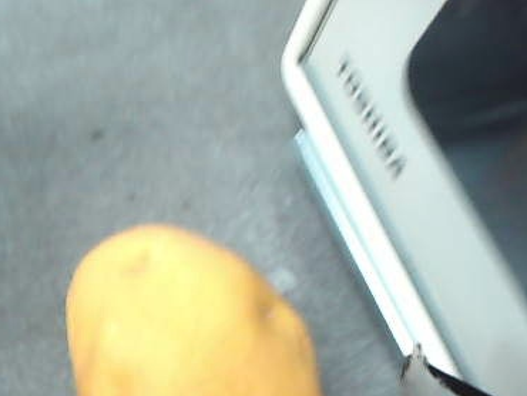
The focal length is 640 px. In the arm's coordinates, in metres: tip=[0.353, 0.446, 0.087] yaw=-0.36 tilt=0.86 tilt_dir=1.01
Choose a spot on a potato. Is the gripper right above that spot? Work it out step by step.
Potato: pixel (198, 393)
Spot straight below the gripper: (172, 378)
Gap right in the image ≈ 0.006 m
Gap up in the image ≈ -0.003 m
Image right, in the arm's axes = (cos(yaw), sin(yaw)) = (cos(-0.36), sin(-0.36)) = (0.936, -0.352)
Image up, in the arm's axes = (-sin(yaw), cos(yaw)) = (0.352, 0.936)
Move = gap right × image right + gap up × image up = 0.006 × (0.936, -0.352) + (-0.003) × (0.352, 0.936) = (0.005, -0.005) m
Target = tip + move = (0.353, 0.446) + (0.005, -0.005) = (0.358, 0.441) m
Length of the move = √(0.005² + (-0.005)²) = 0.007 m
Lined up (within 0.02 m)? 0.007 < 0.02, so yes
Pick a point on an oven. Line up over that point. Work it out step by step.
Oven: pixel (383, 93)
Spot straight below the gripper: (172, 378)
Gap right in the image ≈ 0.055 m
Gap up in the image ≈ 0.078 m
Image right, in the arm's axes = (cos(yaw), sin(yaw)) = (cos(-0.36), sin(-0.36)) = (0.936, -0.352)
Image up, in the arm's axes = (-sin(yaw), cos(yaw)) = (0.352, 0.936)
Move = gap right × image right + gap up × image up = 0.055 × (0.936, -0.352) + 0.078 × (0.352, 0.936) = (0.079, 0.054) m
Target = tip + move = (0.353, 0.446) + (0.079, 0.054) = (0.432, 0.500) m
Length of the move = √(0.079² + 0.054²) = 0.096 m
Already lined up (within 0.02 m)? 0.096 ≥ 0.02, so no
